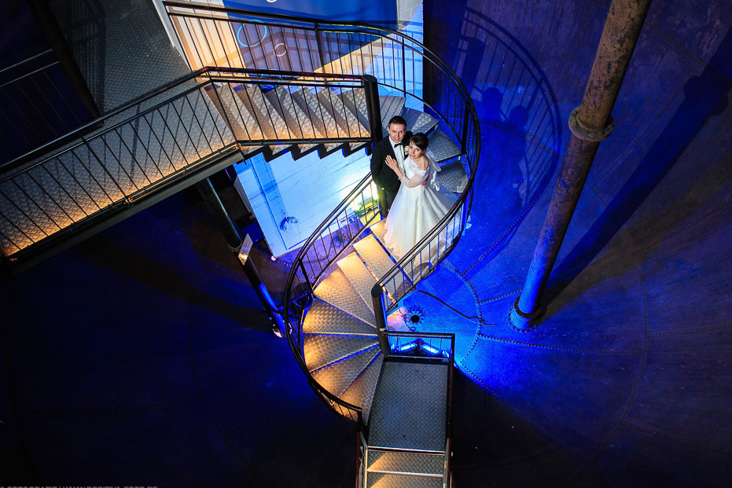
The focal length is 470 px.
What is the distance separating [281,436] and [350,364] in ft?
4.30

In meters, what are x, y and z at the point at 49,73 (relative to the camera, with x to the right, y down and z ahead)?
(-4.39, -2.36, 6.35)

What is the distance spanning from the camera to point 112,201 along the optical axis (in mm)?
4990

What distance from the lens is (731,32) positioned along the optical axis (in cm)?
440

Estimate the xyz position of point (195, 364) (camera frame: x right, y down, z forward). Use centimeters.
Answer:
(-234, 165, 636)

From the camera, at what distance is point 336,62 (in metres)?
7.71

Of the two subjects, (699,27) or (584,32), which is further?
(584,32)

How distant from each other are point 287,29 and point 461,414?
5985 millimetres

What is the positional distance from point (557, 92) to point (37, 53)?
6941 mm

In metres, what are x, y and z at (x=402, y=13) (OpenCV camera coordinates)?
(0.61, -3.79, 7.66)

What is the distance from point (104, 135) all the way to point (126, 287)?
2.19m

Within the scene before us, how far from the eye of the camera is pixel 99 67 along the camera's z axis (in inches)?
258

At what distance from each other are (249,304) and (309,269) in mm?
1434

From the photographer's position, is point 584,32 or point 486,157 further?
point 486,157

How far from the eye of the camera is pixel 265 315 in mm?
7590

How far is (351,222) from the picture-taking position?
9.04 meters

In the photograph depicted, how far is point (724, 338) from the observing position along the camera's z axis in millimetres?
4754

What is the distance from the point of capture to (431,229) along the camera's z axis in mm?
5238

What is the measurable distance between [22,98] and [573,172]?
6843mm

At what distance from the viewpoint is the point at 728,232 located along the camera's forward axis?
4.67m

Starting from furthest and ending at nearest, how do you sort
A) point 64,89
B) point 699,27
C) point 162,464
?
1. point 64,89
2. point 162,464
3. point 699,27

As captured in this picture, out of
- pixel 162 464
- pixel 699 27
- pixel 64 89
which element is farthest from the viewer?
pixel 64 89
